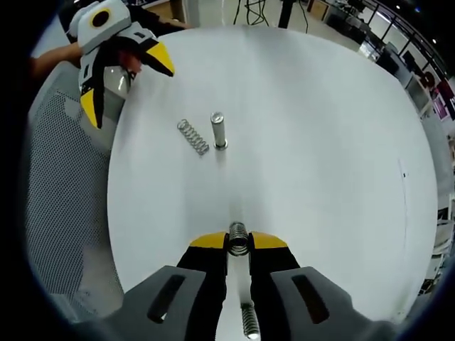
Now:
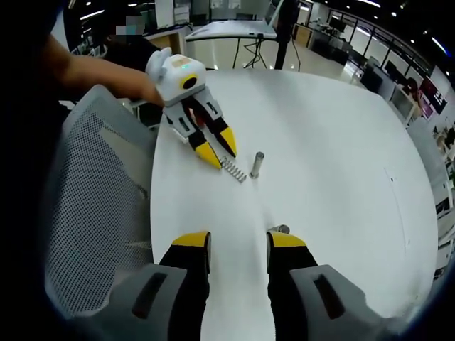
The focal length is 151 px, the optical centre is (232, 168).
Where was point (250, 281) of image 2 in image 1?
hidden
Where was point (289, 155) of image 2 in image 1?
[276, 121]
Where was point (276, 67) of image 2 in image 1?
[279, 26]
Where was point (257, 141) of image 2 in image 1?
[235, 101]
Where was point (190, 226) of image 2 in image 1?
[142, 206]
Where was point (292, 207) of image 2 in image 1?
[269, 194]
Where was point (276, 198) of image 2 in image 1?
[248, 179]
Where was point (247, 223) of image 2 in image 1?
[204, 209]
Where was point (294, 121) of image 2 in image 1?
[290, 80]
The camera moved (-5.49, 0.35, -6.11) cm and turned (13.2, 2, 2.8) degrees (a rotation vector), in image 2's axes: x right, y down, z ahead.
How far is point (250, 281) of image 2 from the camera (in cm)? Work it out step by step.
Match in image 1: hidden, so can't triangulate
Depth by eye ≈ 16.3 cm
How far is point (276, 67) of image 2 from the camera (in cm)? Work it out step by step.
Match in image 1: (279, 26)
Lens distortion: too large to triangulate
Depth by eye ≈ 55.4 cm
